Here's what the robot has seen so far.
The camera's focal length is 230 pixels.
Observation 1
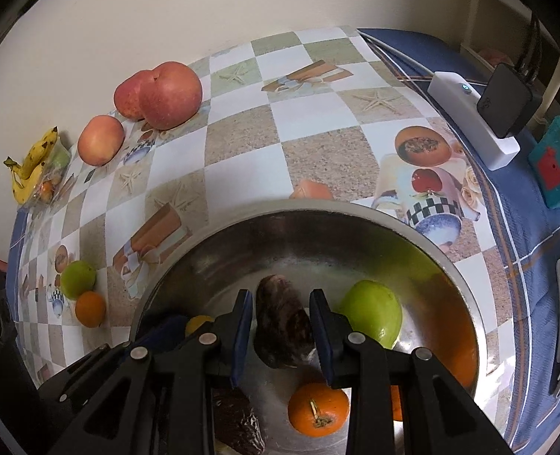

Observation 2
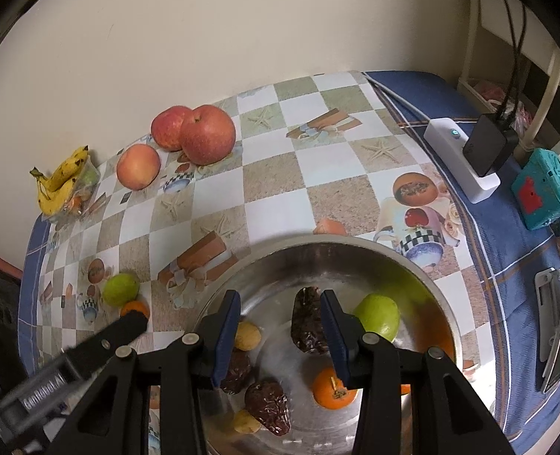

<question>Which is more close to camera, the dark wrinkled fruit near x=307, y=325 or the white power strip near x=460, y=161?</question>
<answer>The dark wrinkled fruit.</answer>
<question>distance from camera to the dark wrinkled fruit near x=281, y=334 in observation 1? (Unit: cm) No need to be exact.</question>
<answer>Around 11 centimetres.</answer>
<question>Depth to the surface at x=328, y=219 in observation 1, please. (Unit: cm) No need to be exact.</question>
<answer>Around 13 centimetres.</answer>
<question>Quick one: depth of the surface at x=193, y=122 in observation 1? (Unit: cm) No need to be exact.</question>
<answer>Around 22 centimetres.</answer>
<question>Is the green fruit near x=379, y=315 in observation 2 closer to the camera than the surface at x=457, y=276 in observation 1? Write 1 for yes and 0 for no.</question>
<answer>0</answer>
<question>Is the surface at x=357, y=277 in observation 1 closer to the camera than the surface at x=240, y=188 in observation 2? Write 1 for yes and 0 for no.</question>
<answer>1</answer>
